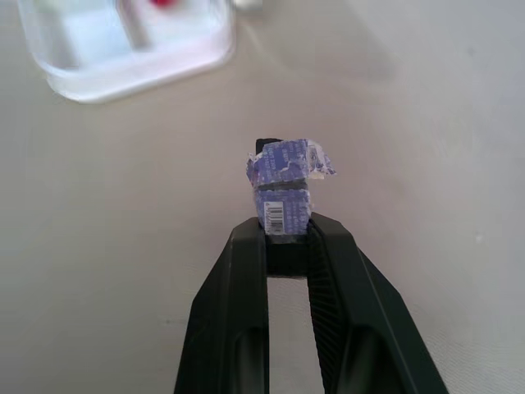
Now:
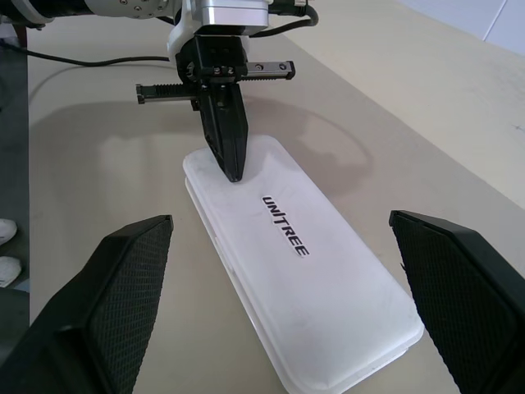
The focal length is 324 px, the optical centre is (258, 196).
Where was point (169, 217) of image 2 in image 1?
on the gripper
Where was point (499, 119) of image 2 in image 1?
out of view
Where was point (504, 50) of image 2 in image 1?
out of view
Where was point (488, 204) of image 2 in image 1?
out of view
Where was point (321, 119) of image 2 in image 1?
out of view
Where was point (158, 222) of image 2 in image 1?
on the gripper
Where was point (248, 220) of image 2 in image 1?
out of view
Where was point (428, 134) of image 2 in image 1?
out of view
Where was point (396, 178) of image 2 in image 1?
out of view
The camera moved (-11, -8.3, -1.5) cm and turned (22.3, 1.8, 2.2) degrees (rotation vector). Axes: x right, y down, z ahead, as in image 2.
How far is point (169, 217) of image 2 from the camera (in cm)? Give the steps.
In image 1: it moves with the camera, so can't triangulate
Depth by eye ~ 10.2 cm
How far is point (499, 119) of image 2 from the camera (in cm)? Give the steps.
In image 1: out of view, so can't triangulate
Depth by eye ~ 38.0 cm
